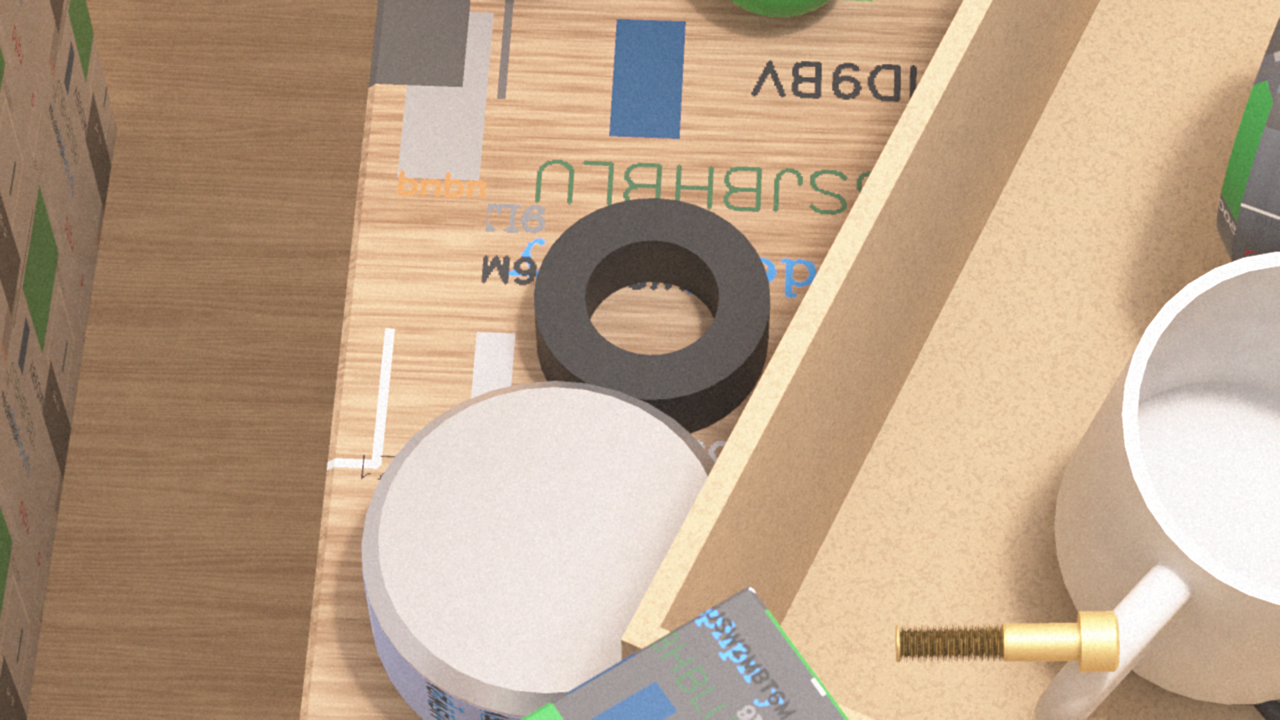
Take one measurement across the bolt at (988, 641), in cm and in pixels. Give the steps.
True size ≈ 4.5 cm
Opposite edges: (896, 641), (1119, 641)
Size in pixels = 1119 - 896 = 223 px
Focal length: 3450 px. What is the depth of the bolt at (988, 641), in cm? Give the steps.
Distance from the camera = focal length * true size / size in pixels = 3450 * 4.5 / 223 = 69.6 cm
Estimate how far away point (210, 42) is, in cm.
195.2
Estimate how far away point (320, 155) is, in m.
1.913
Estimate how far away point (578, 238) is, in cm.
83.0
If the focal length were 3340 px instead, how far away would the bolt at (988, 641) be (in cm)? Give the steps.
Distance from the camera = focal length * true size / size in pixels = 3340 * 4.5 / 223 = 67.4 cm
